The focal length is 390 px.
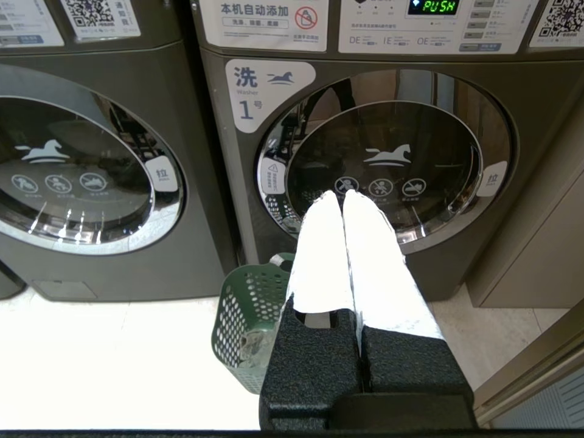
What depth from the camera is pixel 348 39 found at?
61.4 cm

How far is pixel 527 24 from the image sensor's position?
1.925ft

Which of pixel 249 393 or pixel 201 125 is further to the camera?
pixel 249 393

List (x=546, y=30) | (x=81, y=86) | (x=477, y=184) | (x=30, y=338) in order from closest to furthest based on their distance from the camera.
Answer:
(x=546, y=30), (x=81, y=86), (x=477, y=184), (x=30, y=338)

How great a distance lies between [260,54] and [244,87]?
6.9cm

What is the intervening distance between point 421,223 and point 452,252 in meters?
0.167

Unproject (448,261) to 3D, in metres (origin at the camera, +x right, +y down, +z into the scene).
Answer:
(0.445, 0.120, 1.110)

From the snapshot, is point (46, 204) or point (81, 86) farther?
point (46, 204)

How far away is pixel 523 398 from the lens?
0.723 meters

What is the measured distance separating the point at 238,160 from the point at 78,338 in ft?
2.869

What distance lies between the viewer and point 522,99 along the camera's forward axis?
69.9 cm

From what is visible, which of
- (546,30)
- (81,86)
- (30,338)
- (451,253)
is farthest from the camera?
(30,338)

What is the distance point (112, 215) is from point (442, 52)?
32.90 inches

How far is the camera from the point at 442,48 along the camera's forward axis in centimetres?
61.9

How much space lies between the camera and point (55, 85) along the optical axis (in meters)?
0.718

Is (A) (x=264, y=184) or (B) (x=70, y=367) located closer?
(A) (x=264, y=184)

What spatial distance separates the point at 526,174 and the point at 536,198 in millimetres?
109

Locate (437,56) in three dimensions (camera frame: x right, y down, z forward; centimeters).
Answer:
(23.4, -26.2, 62.9)

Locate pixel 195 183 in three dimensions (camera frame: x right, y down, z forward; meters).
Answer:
(-0.222, -0.083, 0.932)

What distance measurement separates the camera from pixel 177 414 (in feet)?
3.713

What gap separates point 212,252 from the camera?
115.1cm

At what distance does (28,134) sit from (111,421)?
2.597ft

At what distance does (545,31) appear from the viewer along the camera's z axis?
0.596 m
